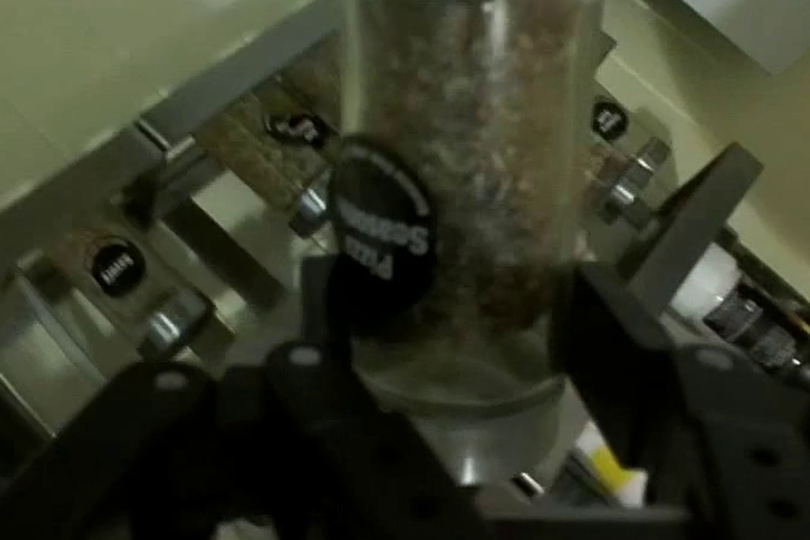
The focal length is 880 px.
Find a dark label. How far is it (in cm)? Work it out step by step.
Pixel: (115, 264)
Edges: (101, 241), (134, 290)
Size in the image = √((134 − 101)² + (290 − 241)²) = 59 px
Actual size ≈ 3.0 cm
Depth = focal length × actual size / size in the image = 880 × 3.0 / 59 = 44.7 cm
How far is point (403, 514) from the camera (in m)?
0.087
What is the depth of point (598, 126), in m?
0.581
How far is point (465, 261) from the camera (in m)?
0.138
